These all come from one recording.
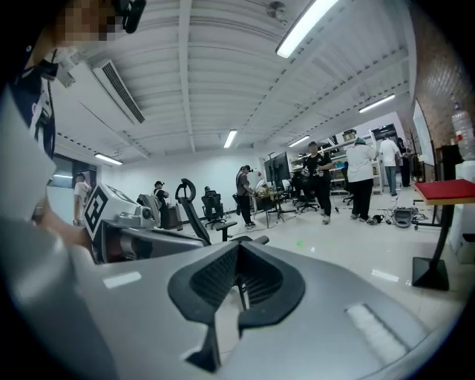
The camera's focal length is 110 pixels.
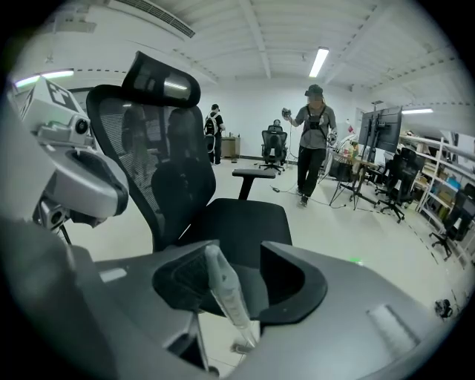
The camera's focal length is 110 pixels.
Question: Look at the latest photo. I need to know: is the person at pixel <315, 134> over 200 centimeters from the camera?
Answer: No

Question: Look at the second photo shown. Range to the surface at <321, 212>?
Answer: Approx. 124 centimeters

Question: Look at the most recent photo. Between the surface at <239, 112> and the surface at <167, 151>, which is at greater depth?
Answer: The surface at <239, 112>

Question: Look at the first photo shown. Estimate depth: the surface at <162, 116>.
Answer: Approx. 192 centimeters

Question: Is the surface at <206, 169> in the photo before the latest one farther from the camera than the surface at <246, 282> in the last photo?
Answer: Yes

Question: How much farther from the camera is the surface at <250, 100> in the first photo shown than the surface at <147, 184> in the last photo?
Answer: 182 centimeters

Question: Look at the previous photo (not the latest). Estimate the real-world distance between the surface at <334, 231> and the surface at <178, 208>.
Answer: Approx. 437 centimeters

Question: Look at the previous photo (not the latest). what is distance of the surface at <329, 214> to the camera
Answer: Approx. 180 centimeters

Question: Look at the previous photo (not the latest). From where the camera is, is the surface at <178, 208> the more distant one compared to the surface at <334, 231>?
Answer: Yes

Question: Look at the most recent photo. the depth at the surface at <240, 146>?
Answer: Approx. 364 centimeters

